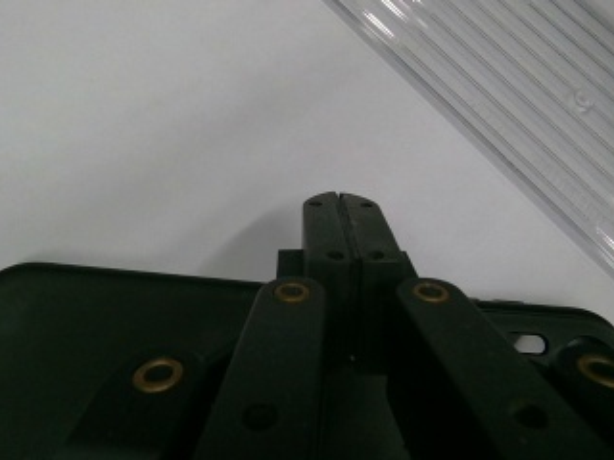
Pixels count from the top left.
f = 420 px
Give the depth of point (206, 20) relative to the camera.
139 mm
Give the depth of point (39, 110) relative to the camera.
119 mm
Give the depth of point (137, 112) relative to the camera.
124 mm
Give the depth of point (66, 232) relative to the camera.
109 mm
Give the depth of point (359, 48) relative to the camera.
145 mm
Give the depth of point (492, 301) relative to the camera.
112 mm
